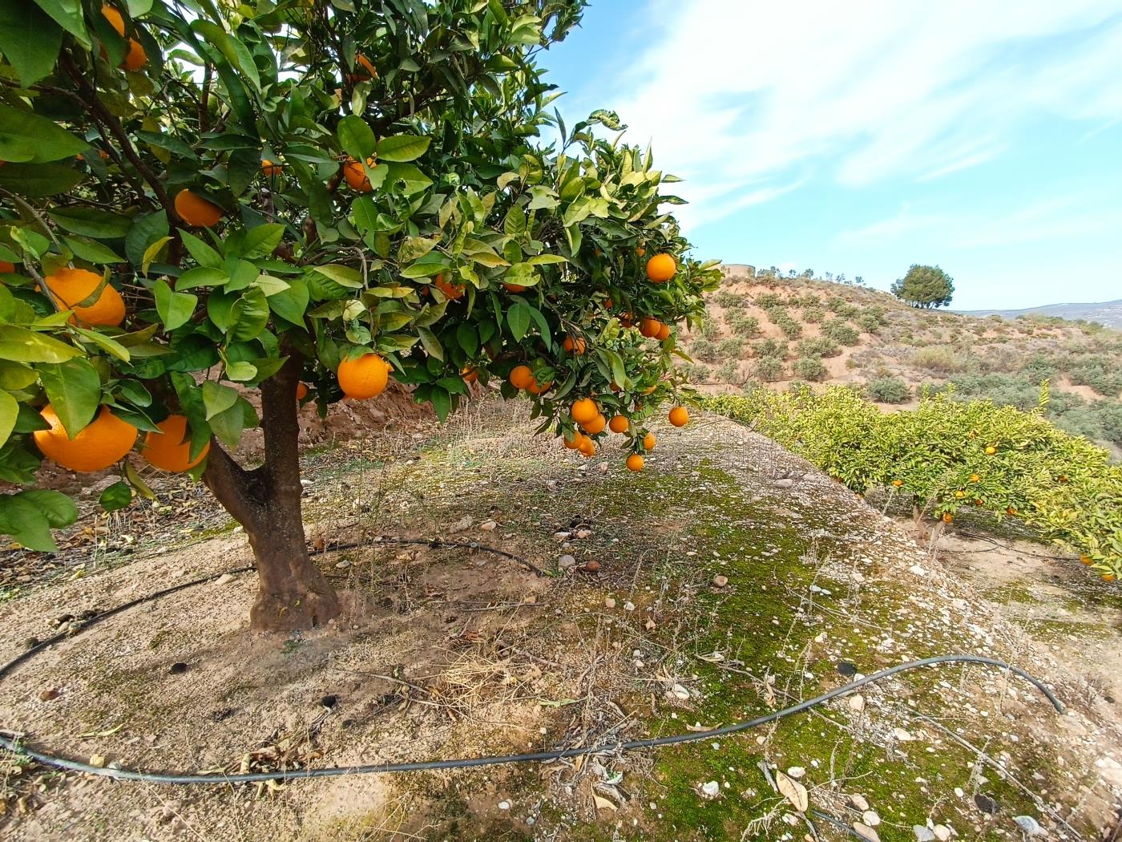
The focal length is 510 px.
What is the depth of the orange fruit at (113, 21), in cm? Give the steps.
Endpoints: (102, 5), (125, 34)
Real span: about 6.5 cm
Span in pixels = sqrt((125 - 102)^2 + (34 - 5)^2) = 37 px
Distance = focal length * real span / span in pixels = 510 * 6.5 / 37 = 89.6 cm
